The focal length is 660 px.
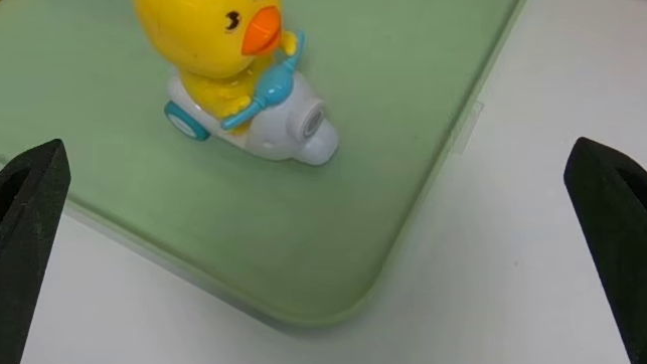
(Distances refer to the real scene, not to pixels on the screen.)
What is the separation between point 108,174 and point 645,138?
0.257 meters

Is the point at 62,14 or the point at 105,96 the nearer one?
the point at 105,96

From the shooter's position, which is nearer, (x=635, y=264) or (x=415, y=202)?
(x=635, y=264)

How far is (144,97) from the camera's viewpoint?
346 mm

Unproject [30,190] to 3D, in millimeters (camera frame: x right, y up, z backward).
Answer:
(-46, -1, -97)

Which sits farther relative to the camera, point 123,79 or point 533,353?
point 123,79

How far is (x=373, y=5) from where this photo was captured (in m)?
0.353

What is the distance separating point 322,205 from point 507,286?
8.9 centimetres

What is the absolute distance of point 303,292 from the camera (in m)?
0.295

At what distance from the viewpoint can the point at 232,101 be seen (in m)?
0.275

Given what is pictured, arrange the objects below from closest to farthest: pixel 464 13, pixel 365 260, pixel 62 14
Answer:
1. pixel 365 260
2. pixel 464 13
3. pixel 62 14

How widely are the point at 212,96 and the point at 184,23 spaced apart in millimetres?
50

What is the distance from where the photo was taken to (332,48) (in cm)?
34.5

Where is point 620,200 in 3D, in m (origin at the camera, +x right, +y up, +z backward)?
(0.045, -0.003, -0.104)

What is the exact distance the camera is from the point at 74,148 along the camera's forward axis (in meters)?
0.338

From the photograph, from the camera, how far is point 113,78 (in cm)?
35.3

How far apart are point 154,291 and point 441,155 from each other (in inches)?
5.88

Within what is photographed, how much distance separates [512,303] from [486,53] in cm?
12.5

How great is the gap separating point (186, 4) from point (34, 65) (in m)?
0.177

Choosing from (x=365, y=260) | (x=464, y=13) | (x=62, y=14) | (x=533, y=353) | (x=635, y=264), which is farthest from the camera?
(x=62, y=14)

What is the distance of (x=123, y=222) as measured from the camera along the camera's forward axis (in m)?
0.318

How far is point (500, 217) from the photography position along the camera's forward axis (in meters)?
0.302

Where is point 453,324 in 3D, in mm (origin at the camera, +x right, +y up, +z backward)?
(54, -61, -284)
